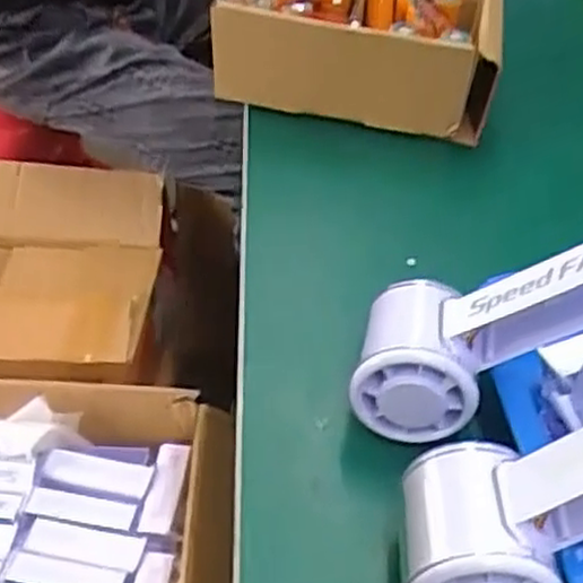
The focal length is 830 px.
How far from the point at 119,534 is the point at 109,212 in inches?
21.06

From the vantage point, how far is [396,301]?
0.401 m

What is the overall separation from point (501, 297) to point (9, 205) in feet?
3.154

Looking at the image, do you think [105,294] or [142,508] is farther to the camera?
[105,294]

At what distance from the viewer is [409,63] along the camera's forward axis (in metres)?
0.587

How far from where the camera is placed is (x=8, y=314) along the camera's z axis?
41.04 inches

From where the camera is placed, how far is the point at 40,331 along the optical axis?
3.332 feet

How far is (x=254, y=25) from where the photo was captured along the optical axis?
1.979 feet

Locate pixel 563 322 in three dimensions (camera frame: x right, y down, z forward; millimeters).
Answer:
(120, 14, 362)

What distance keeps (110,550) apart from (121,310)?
331 mm

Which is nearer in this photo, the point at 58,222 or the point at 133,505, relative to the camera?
the point at 133,505

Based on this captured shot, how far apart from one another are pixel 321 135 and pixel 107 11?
66.9 cm

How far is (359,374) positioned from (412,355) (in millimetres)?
28

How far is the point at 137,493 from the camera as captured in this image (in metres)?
0.805

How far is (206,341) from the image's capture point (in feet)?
4.558

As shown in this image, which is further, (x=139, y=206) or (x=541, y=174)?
(x=139, y=206)

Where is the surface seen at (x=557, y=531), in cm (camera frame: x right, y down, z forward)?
(9.9, 9.0, 30.6)

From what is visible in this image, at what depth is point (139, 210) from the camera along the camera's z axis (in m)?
1.180

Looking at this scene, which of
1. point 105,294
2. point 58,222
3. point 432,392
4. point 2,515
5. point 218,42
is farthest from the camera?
point 58,222

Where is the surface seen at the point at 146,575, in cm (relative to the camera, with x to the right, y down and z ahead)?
(-12.7, 24.9, 74.0)

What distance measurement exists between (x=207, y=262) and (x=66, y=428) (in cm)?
52.4

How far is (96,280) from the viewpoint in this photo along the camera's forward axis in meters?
1.069

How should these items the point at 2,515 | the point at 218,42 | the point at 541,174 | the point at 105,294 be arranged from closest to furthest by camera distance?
the point at 541,174, the point at 218,42, the point at 2,515, the point at 105,294
